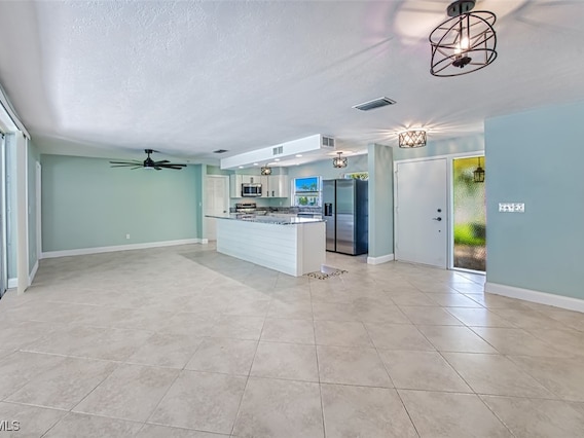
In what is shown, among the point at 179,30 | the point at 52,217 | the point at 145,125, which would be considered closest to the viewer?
the point at 179,30

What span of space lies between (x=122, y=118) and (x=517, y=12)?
13.6 feet

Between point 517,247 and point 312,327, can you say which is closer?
point 312,327

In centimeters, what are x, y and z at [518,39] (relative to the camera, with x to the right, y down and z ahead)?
(159, -127, 209)

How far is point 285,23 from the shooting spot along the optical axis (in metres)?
1.80

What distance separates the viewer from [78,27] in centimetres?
179

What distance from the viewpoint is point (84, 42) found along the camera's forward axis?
77.1 inches

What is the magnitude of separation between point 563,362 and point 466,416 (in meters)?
1.26

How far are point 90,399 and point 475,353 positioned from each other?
9.55 feet

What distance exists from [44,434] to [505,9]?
11.7 ft

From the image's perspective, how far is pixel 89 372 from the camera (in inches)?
80.7

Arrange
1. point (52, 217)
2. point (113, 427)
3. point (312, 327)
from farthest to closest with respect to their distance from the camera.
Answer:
point (52, 217), point (312, 327), point (113, 427)

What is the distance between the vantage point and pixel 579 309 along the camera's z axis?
345 cm

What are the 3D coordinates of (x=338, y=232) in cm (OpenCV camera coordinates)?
(113, 34, 703)

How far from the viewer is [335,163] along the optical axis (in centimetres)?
669

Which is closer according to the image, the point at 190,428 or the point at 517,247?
the point at 190,428

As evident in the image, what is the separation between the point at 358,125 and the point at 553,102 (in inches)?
87.7

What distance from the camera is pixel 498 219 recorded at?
4050mm

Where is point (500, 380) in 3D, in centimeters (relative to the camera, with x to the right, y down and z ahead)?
(146, 114, 207)

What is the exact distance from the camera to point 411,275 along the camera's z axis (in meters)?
5.01

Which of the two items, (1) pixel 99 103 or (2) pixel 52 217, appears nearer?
(1) pixel 99 103

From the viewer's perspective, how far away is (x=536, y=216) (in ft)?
12.3

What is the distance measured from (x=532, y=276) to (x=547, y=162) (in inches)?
56.2
